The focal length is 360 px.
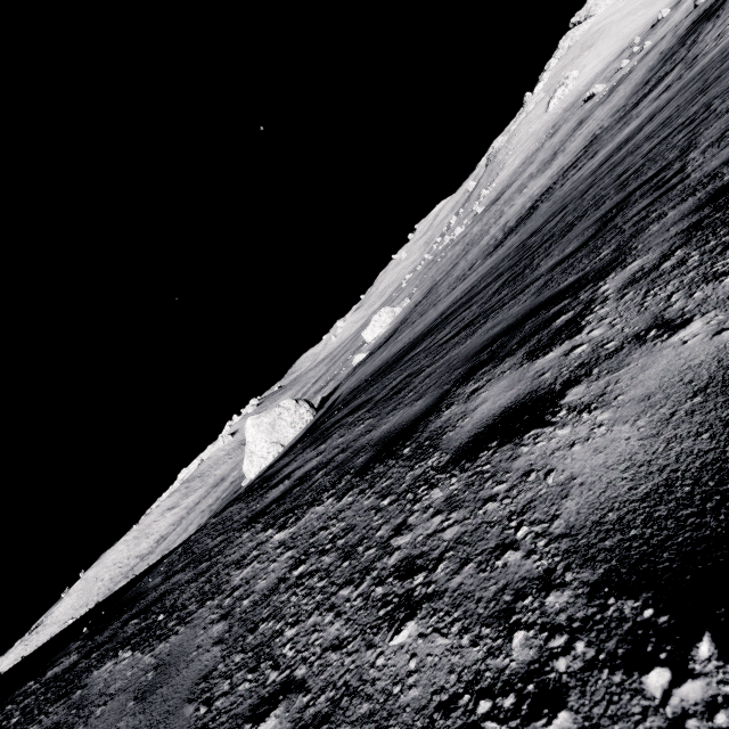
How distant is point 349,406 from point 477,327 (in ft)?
12.7

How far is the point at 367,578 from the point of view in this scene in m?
1.52

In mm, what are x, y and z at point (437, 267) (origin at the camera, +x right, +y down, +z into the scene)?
(11741, -15564, 58250)

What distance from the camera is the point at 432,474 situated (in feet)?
6.24

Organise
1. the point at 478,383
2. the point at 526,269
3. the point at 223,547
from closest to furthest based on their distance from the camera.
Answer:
1. the point at 478,383
2. the point at 223,547
3. the point at 526,269

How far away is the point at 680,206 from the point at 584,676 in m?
3.62

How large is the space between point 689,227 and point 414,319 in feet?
84.2

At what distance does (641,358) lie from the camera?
4.86 ft

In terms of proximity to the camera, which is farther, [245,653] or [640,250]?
[640,250]

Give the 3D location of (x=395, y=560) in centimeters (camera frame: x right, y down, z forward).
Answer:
(13, 80, 148)

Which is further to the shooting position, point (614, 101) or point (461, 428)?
point (614, 101)

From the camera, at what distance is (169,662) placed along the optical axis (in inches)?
82.8

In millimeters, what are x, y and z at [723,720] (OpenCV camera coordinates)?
(542, 536, 549)

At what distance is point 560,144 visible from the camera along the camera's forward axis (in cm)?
4484

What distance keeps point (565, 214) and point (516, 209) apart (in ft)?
88.5

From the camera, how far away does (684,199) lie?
3.09 meters

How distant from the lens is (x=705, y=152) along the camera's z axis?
4.44 metres

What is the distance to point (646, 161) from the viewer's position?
24.4ft

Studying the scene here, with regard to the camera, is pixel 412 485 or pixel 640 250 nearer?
pixel 412 485

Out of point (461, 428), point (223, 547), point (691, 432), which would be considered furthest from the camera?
point (223, 547)

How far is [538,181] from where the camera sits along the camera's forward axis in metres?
36.7

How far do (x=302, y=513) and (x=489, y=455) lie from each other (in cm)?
180

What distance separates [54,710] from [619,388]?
4101 mm
